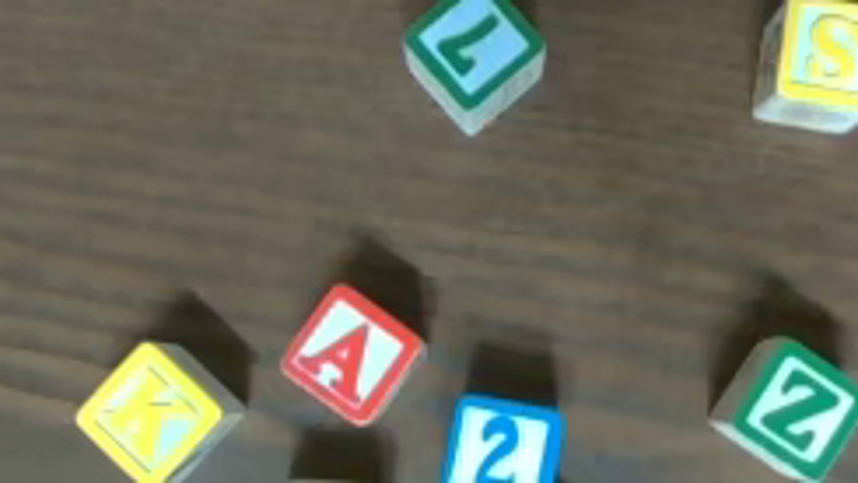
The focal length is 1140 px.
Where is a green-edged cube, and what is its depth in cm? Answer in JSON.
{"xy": [471, 40], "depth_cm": 31.9}
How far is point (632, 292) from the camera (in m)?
0.34
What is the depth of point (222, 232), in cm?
34.5
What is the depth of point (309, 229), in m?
0.34
